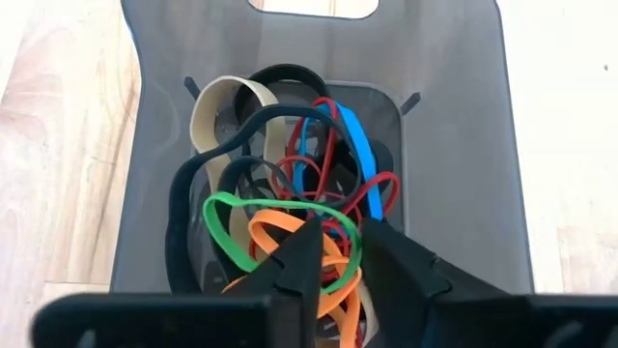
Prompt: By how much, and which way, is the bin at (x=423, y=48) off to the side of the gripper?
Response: right by 5.5 cm

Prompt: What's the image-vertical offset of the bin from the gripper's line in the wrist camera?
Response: up by 6.1 cm

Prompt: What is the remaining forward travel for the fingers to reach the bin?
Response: 10.0 cm

